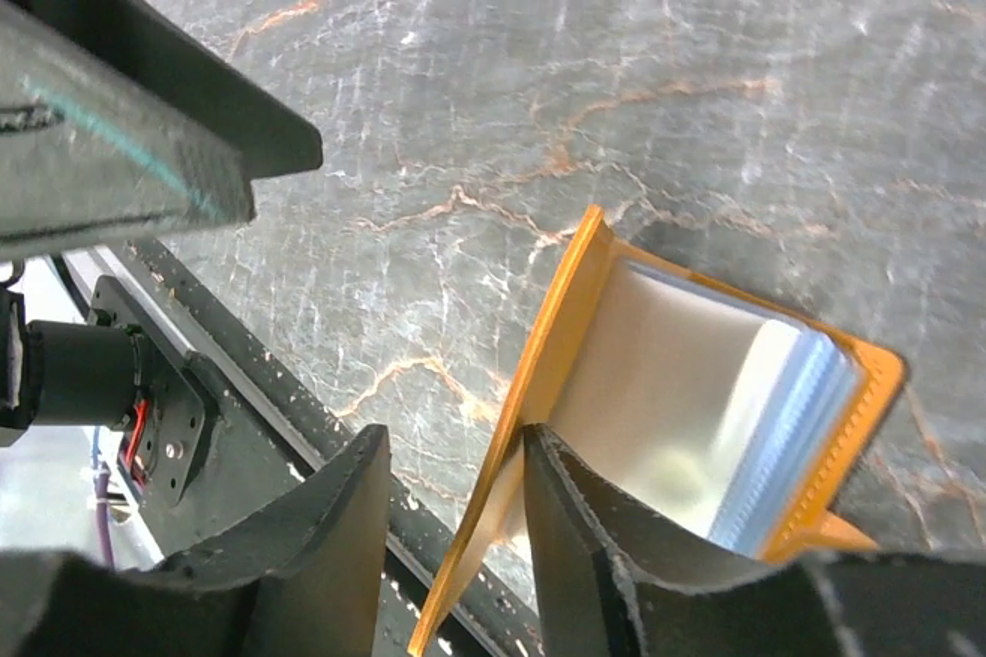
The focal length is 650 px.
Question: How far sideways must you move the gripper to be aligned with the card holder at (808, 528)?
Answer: Just about 0.087 metres right.

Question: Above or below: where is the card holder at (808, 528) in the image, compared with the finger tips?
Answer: In the image, the card holder at (808, 528) is below the finger tips.

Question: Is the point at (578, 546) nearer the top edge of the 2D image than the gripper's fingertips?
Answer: No.

